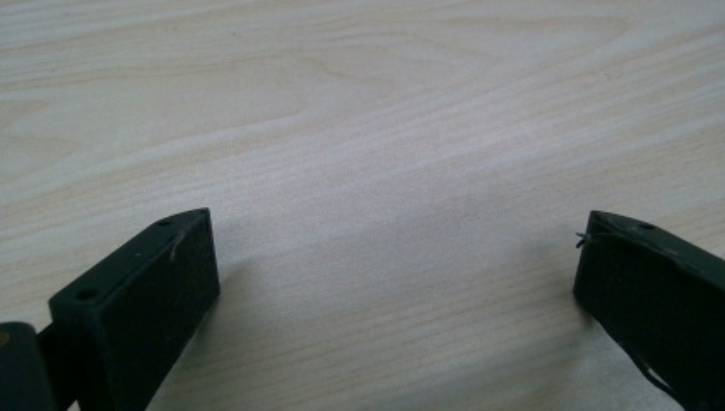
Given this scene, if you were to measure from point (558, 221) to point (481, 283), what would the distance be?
0.101 feet

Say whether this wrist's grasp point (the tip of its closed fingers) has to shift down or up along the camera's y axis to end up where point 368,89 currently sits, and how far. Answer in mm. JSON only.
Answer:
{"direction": "up", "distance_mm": 48}

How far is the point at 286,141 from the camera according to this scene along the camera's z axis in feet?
0.397

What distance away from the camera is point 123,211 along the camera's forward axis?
11.1 cm

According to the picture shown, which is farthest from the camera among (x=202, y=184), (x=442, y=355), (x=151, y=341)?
(x=202, y=184)

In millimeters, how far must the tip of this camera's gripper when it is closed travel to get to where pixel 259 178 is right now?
45

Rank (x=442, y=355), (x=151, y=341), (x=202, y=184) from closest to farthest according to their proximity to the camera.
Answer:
(x=151, y=341) → (x=442, y=355) → (x=202, y=184)

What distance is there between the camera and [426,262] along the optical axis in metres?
0.104

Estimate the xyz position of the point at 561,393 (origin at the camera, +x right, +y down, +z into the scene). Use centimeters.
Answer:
(4.9, 4.6, 9.1)

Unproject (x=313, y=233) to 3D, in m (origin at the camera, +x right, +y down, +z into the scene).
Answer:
(-0.014, 0.008, 0.108)

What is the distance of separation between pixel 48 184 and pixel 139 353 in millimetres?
87

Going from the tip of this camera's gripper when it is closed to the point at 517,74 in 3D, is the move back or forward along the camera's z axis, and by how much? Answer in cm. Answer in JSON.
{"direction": "forward", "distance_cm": 1.8}

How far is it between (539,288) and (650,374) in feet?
0.102

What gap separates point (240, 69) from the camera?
0.134 m

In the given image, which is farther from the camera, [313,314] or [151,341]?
[313,314]

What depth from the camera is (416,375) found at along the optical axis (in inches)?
3.65

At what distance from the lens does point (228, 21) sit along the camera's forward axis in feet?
0.474

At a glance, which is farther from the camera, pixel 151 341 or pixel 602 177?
pixel 602 177

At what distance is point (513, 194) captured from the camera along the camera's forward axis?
0.369 ft

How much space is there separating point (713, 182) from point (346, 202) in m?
0.114

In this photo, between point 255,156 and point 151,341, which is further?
point 255,156

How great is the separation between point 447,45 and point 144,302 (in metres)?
0.127

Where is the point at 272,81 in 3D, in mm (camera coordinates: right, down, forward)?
(-32, -44, 131)

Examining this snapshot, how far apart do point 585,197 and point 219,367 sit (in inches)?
4.49

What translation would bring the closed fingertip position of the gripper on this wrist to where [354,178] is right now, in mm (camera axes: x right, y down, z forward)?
(-12, -16, 1)

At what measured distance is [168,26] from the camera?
144 millimetres

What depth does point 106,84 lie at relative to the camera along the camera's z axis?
0.432 feet
